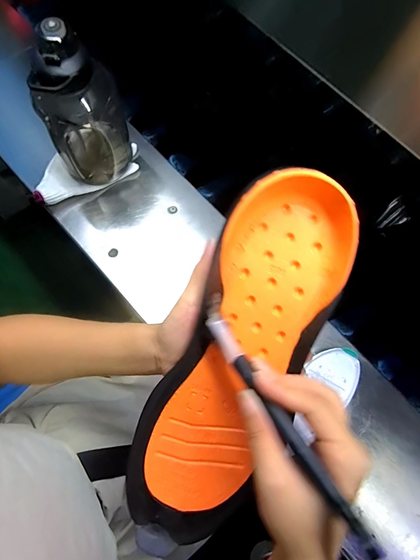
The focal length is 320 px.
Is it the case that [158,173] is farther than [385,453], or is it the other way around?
[158,173]

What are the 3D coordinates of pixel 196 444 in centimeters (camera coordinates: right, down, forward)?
(-1.1, 14.5, 26.1)

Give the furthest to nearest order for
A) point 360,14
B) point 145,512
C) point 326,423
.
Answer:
1. point 360,14
2. point 145,512
3. point 326,423

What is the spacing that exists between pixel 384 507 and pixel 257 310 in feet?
1.368

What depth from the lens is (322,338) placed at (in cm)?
53.6

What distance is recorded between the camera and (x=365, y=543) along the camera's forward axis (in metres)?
0.408

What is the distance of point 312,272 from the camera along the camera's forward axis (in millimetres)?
252

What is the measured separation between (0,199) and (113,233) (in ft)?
2.539

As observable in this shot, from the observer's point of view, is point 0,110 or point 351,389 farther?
point 0,110

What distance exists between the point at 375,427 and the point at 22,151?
2.629 ft

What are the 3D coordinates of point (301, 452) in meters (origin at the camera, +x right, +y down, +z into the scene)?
(0.053, 0.100, 0.171)

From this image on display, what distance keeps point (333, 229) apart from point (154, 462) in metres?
0.240

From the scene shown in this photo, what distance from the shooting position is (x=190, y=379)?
0.262 metres

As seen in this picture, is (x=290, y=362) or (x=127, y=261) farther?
(x=127, y=261)

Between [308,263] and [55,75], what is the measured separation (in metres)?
0.420

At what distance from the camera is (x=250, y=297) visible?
0.256 metres

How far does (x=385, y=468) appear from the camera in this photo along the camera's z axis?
17.59 inches

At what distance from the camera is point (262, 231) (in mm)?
257

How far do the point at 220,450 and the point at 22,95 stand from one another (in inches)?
30.76

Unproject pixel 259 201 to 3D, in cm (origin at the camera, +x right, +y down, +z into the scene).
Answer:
(3.6, -5.4, 24.0)

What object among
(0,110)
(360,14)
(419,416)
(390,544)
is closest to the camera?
(390,544)

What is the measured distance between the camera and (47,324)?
0.308 m

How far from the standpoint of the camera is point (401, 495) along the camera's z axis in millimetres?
435
